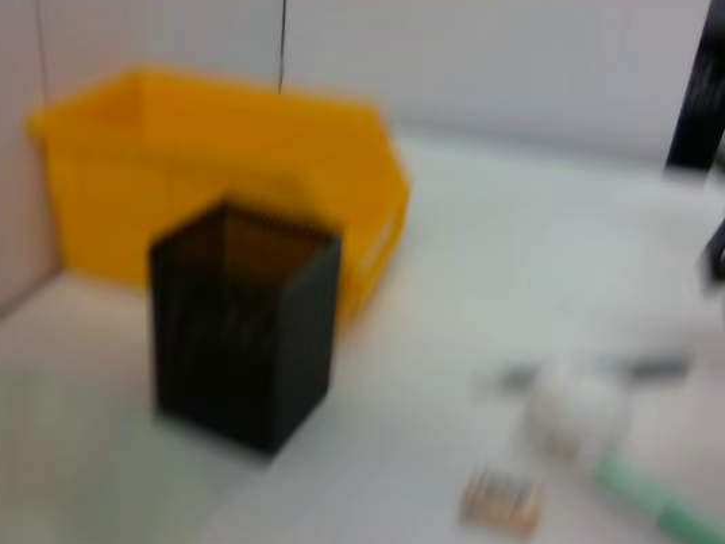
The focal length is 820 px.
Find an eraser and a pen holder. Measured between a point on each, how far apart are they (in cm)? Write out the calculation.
Eraser: pixel (502, 501), depth ≈ 39.5 cm
Pen holder: pixel (246, 328), depth ≈ 37.0 cm
Difference across the image ≈ 14.8 cm
Depth difference = 39.5 - 37.0 = 2.5 cm
Straight-line distance = √(difference across the image² + depth difference²) = √(14.8² + 2.5²) = 15.0 cm
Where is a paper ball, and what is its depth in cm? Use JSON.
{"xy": [577, 415], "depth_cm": 44.3}
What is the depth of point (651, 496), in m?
0.415
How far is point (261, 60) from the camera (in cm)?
86.5
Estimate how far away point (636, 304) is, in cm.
59.0
